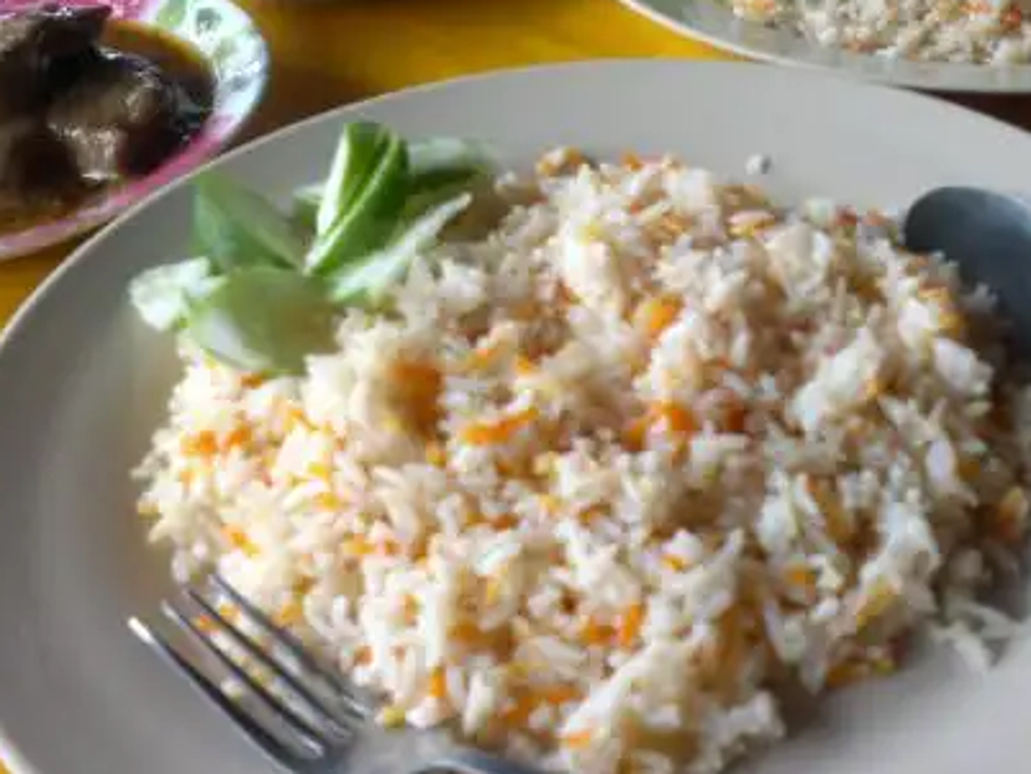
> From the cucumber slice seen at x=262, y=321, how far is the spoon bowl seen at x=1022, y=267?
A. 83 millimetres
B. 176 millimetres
B
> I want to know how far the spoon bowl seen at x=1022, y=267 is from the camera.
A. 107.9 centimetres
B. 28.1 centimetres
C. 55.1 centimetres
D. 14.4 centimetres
C
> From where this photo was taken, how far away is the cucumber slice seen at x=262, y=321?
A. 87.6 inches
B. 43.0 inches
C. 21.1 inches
C
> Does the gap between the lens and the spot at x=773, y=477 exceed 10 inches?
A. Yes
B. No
A
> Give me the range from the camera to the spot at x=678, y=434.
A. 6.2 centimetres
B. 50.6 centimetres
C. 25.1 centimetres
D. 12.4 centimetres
B
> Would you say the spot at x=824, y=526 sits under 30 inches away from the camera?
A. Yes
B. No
A
